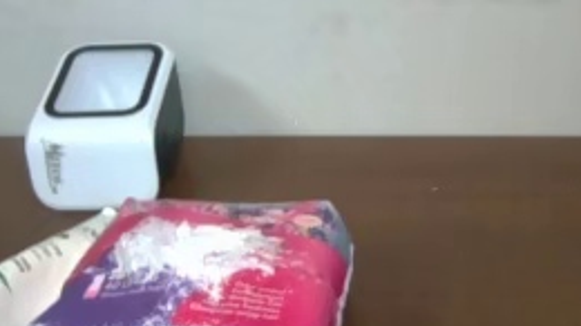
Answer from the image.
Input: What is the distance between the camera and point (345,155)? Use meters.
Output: About 0.605 m
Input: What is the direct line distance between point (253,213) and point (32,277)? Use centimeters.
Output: About 11.6 cm
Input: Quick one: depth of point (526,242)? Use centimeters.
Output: About 45.4 cm
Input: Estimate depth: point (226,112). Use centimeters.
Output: About 65.6 cm
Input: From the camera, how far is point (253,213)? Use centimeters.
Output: About 40.0 cm
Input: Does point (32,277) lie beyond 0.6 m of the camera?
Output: No
